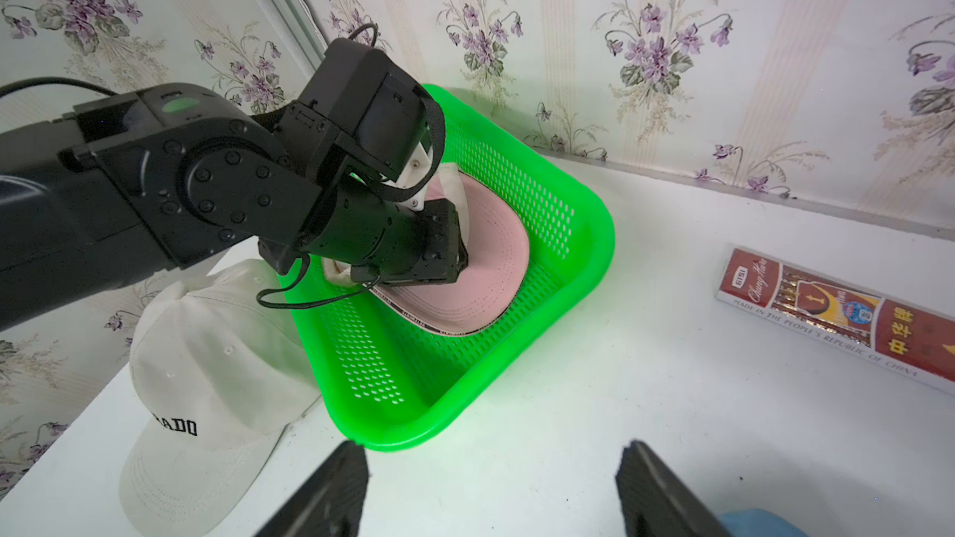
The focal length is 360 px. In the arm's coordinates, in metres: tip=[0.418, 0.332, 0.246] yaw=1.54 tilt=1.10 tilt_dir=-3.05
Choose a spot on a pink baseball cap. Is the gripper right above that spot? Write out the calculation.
Pink baseball cap: pixel (496, 257)
Where the gripper would land: (559, 509)
Offset right in the image ~ -0.038 m
Offset up in the image ~ 0.208 m
Image right, in the arm's axes = (cos(yaw), sin(yaw)) = (cos(1.54), sin(1.54)) = (0.031, 1.000)
Image up, in the arm's axes = (-sin(yaw), cos(yaw)) = (-1.000, 0.031)
Move = offset right * image right + offset up * image up = -0.038 * (0.031, 1.000) + 0.208 * (-1.000, 0.031) = (-0.209, -0.032) m
New position = tip + move = (0.418, 0.332) + (-0.209, -0.032) = (0.209, 0.300) m
Length of the move = sqrt((-0.209)**2 + (-0.032)**2) = 0.211 m
Lined up (within 0.02 m)? 0.211 >= 0.02, so no
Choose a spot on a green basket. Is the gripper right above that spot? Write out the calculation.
Green basket: pixel (590, 245)
Where the gripper would land: (559, 509)
Offset right in the image ~ 0.053 m
Offset up in the image ~ 0.169 m
Image right, in the arm's axes = (cos(yaw), sin(yaw)) = (cos(1.54), sin(1.54)) = (0.031, 1.000)
Image up, in the arm's axes = (-sin(yaw), cos(yaw)) = (-1.000, 0.031)
Move = offset right * image right + offset up * image up = 0.053 * (0.031, 1.000) + 0.169 * (-1.000, 0.031) = (-0.167, 0.058) m
New position = tip + move = (0.418, 0.332) + (-0.167, 0.058) = (0.251, 0.390) m
Length of the move = sqrt((-0.167)**2 + 0.058**2) = 0.177 m
Lined up (within 0.02 m)? 0.177 >= 0.02, so no
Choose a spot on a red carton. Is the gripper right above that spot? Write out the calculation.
Red carton: pixel (860, 318)
Where the gripper would land: (559, 509)
Offset right in the image ~ 0.254 m
Offset up in the image ~ 0.116 m
Image right, in the arm's axes = (cos(yaw), sin(yaw)) = (cos(1.54), sin(1.54)) = (0.031, 1.000)
Image up, in the arm's axes = (-sin(yaw), cos(yaw)) = (-1.000, 0.031)
Move = offset right * image right + offset up * image up = 0.254 * (0.031, 1.000) + 0.116 * (-1.000, 0.031) = (-0.108, 0.258) m
New position = tip + move = (0.418, 0.332) + (-0.108, 0.258) = (0.310, 0.590) m
Length of the move = sqrt((-0.108)**2 + 0.258**2) = 0.280 m
Lined up (within 0.02 m)? 0.280 >= 0.02, so no
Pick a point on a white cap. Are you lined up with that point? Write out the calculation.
White cap: pixel (210, 357)
Where the gripper would land: (559, 509)
Offset right in the image ~ -0.281 m
Offset up in the image ~ 0.099 m
Image right, in the arm's axes = (cos(yaw), sin(yaw)) = (cos(1.54), sin(1.54)) = (0.031, 1.000)
Image up, in the arm's axes = (-sin(yaw), cos(yaw)) = (-1.000, 0.031)
Move = offset right * image right + offset up * image up = -0.281 * (0.031, 1.000) + 0.099 * (-1.000, 0.031) = (-0.108, -0.278) m
New position = tip + move = (0.418, 0.332) + (-0.108, -0.278) = (0.310, 0.054) m
Length of the move = sqrt((-0.108)**2 + (-0.278)**2) = 0.298 m
Lined up (within 0.02 m)? 0.298 >= 0.02, so no
